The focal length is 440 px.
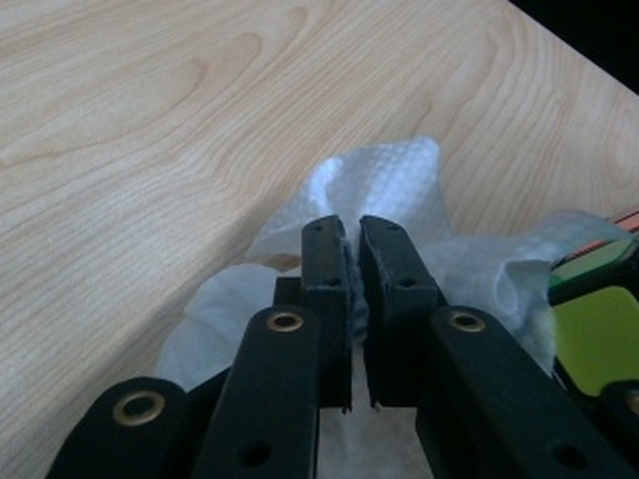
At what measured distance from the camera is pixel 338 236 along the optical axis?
9.8 cm

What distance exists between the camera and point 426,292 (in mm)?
76

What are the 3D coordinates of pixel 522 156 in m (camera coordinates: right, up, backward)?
(0.121, 0.049, -0.260)

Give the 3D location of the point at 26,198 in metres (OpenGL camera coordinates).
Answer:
(-0.093, 0.013, -0.135)

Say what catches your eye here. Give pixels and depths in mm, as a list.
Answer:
- white wipe (396, 188): 129 mm

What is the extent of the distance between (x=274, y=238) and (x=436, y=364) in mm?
86

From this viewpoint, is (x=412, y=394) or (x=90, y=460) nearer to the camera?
(x=90, y=460)

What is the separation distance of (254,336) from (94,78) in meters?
0.152

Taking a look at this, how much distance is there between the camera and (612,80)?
382mm

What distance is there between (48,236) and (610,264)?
0.147 meters

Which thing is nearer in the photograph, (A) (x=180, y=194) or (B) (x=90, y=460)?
(B) (x=90, y=460)

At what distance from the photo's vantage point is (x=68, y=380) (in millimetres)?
114

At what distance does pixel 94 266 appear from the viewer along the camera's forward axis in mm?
132

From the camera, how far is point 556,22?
1.385 ft

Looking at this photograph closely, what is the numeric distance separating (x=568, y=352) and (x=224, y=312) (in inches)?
3.19

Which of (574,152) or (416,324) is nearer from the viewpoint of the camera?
(416,324)

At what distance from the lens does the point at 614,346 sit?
9.3 centimetres

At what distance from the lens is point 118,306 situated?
0.129 meters
